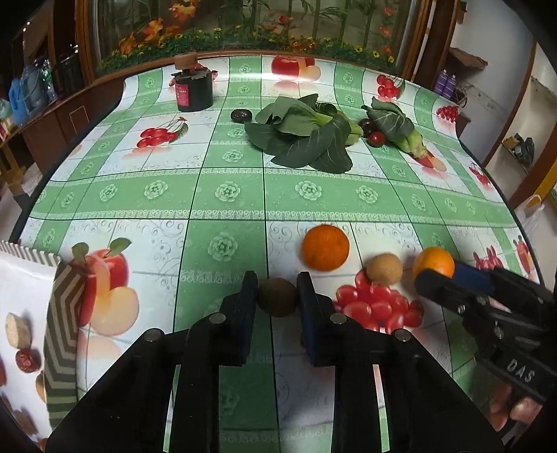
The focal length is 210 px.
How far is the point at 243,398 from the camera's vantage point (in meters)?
0.088

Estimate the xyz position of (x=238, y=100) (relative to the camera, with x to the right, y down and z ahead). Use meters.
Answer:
(-0.061, -0.206, 0.298)

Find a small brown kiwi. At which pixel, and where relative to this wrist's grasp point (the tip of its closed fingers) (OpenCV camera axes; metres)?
(277, 297), offset (0.001, 0.002, -0.021)

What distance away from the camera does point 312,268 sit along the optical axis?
139mm

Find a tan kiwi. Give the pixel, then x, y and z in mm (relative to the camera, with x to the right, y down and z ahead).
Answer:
[385, 267], at (69, 25, 123)

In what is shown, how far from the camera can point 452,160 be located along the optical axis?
0.958 feet

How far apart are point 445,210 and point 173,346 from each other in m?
0.280

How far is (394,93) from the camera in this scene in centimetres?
33.0

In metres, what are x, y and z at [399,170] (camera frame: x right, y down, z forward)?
(0.151, -0.071, 0.226)

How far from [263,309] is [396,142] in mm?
279

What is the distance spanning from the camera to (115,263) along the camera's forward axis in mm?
124

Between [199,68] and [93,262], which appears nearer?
[93,262]

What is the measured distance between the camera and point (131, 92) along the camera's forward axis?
29.6 cm

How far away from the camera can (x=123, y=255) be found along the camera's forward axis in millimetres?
128

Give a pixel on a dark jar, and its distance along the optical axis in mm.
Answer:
[194,87], 235 mm

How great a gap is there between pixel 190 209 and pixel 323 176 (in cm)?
12.3

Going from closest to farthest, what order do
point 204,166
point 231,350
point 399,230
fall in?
point 231,350 → point 399,230 → point 204,166

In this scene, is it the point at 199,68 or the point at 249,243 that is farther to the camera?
the point at 199,68

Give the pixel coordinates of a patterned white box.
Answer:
(24, 314)

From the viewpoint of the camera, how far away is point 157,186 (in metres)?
0.170

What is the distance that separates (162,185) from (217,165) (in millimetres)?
55
